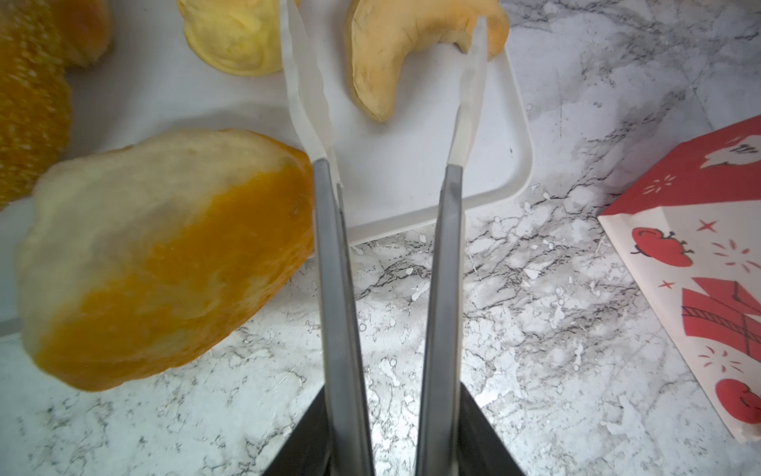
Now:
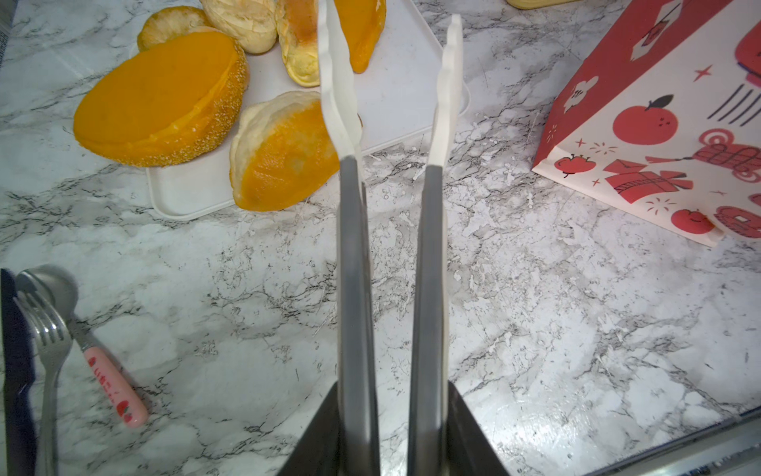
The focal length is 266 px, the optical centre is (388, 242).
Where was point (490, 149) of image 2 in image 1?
[541, 258]
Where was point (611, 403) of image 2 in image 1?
out of view
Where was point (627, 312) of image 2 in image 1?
out of view
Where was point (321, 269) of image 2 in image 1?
[236, 454]
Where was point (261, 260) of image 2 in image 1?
[127, 428]
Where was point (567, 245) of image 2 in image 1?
[610, 434]
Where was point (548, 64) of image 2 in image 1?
[658, 109]
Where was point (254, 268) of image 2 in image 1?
[113, 443]
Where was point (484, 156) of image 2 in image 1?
[529, 270]
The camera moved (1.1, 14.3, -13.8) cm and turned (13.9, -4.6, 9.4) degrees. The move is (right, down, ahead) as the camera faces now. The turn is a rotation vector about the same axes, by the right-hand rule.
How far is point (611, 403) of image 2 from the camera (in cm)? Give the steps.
Match in image 1: out of view, so can't triangulate
Depth ~ 24.2 cm
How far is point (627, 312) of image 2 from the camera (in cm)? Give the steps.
Match in image 1: out of view, so can't triangulate
Depth ~ 26.7 cm
